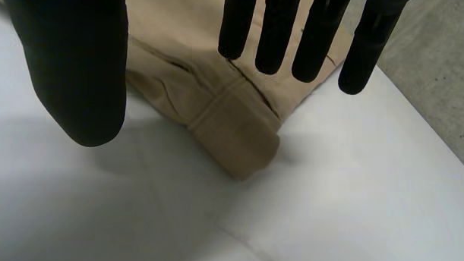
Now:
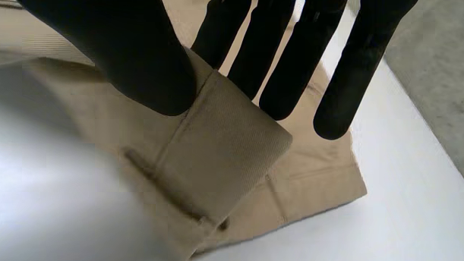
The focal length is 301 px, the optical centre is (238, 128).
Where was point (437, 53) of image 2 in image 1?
[449, 59]
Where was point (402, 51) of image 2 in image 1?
[404, 60]
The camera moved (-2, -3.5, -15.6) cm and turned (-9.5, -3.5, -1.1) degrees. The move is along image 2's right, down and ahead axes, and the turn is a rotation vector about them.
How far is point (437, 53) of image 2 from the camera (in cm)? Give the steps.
Match in image 1: (449, 59)
Lens distortion: small
Corrected for the turn = (449, 59) rotated by (9.5, 3.5, 1.1) degrees = (492, 4)
Disparity in x = 492 - 437 = 55 px
Pixels from centre = 492 - 238 = 254 px
Depth = (focal length × move right - pixels from centre × move ahead) / disparity = (301 × (-2) - 254 × (-15.6)) / 55 = (-602 - (-3962.4)) / 55 = 3360.4 / 55 = 61.1 cm
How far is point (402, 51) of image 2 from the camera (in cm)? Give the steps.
Match in image 1: (404, 60)
Lens distortion: small
Corrected for the turn = (404, 60) rotated by (9.5, 3.5, 1.1) degrees = (441, 5)
Disparity in y = 5 - 51 = -46 px
Pixels from centre = 5 - 128 = -123 px
Depth = (focal length × move down - pixels from centre × move ahead) / disparity = (301 × (-3.5) - (-123) × (-15.6)) / (-46) = (-1053.5 - 1918.8) / (-46) = -2972.3 / (-46) = 64.6 cm
